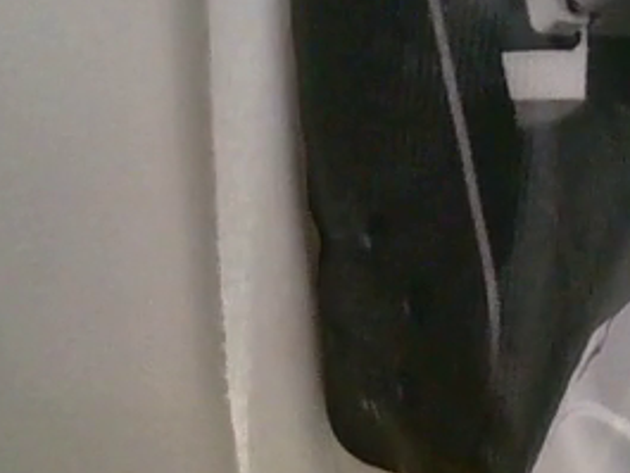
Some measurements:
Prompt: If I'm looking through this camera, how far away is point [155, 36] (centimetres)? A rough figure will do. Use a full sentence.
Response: Seen from the camera, point [155, 36] lies at a depth of 8 centimetres.

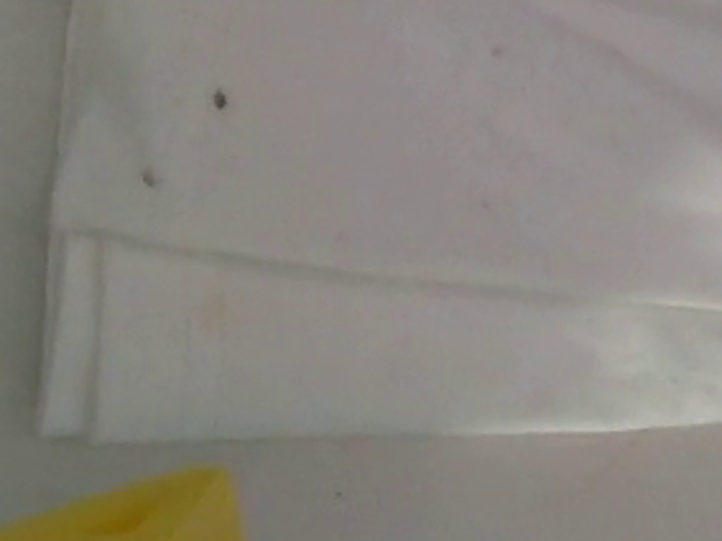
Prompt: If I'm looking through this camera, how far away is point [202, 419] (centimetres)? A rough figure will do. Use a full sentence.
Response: Seen from the camera, point [202, 419] lies at a depth of 18 centimetres.

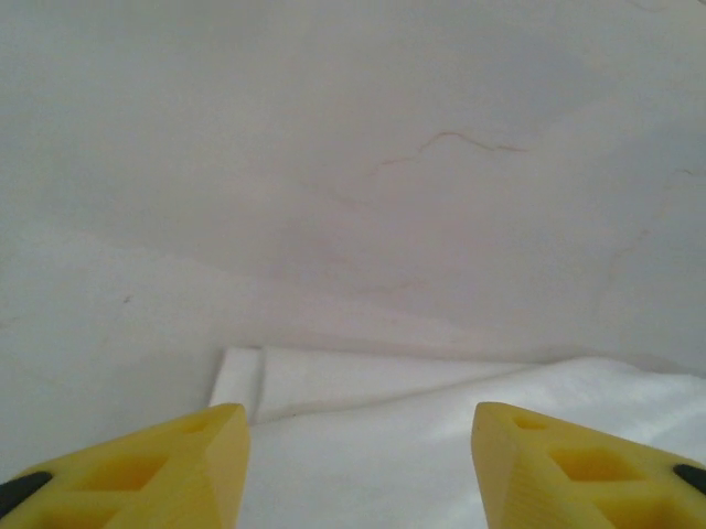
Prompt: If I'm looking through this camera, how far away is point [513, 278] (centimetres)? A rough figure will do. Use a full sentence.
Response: Seen from the camera, point [513, 278] lies at a depth of 26 centimetres.

